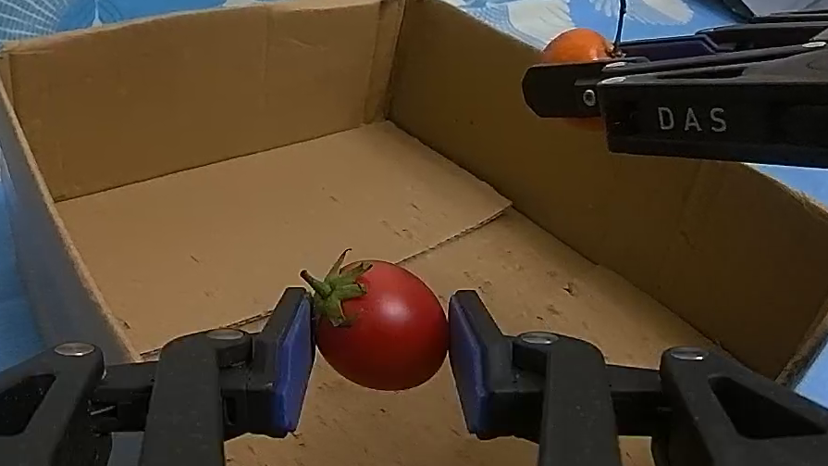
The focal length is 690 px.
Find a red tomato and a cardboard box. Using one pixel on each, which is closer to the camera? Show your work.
Red tomato: pixel (381, 329), depth ≈ 14.3 cm
Cardboard box: pixel (185, 161), depth ≈ 42.8 cm
Compare the depths: 14.3 < 42.8
Closer: red tomato
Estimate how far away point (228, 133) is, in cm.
43.9
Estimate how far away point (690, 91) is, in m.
0.157
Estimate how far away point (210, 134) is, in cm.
43.1
